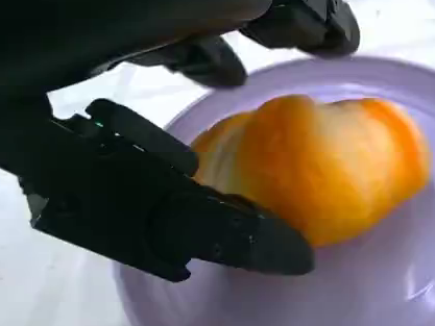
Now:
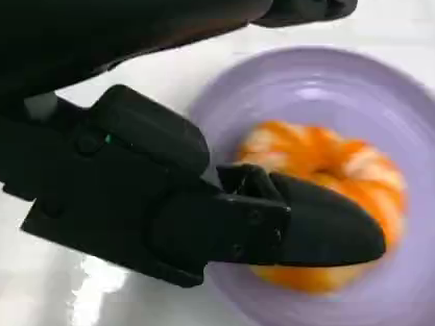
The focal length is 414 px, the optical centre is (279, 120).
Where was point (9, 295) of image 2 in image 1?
out of view
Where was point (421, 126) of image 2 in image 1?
out of view
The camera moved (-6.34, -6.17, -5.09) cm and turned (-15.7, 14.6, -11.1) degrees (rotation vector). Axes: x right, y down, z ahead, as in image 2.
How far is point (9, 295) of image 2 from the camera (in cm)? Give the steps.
Same point in image 1: out of view, so can't triangulate
Depth: about 20.9 cm
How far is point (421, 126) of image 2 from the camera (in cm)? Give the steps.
Same point in image 1: out of view, so can't triangulate
Depth: about 29.4 cm
